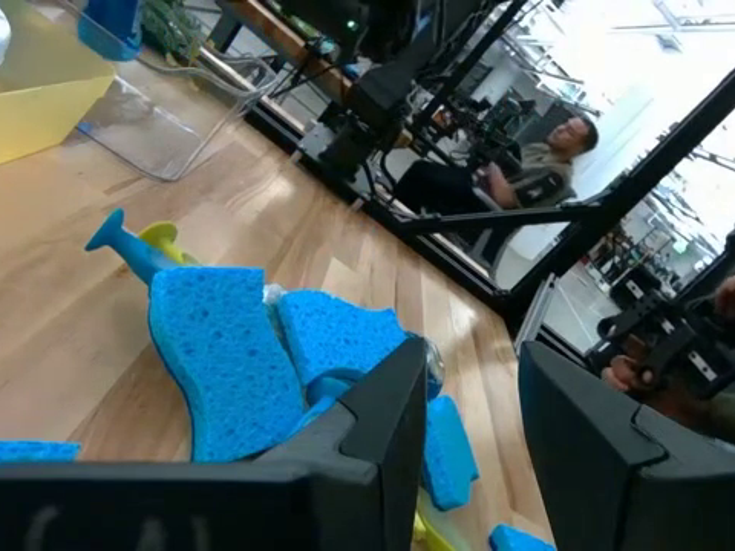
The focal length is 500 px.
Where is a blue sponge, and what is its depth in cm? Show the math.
Position in the image: (216, 343)
Opposite edges: (172, 374), (278, 339)
Size in the image = √((278 - 172)² + (374 - 339)²) = 112 px
Physical size ≈ 6.1 cm
Distance = focal length × physical size / size in the image = 500 × 6.1 / 112 = 27.2 cm
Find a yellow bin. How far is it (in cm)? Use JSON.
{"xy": [16, 106], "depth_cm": 29.4}
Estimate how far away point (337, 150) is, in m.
0.75
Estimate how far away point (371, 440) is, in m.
0.06
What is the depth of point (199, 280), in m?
0.27
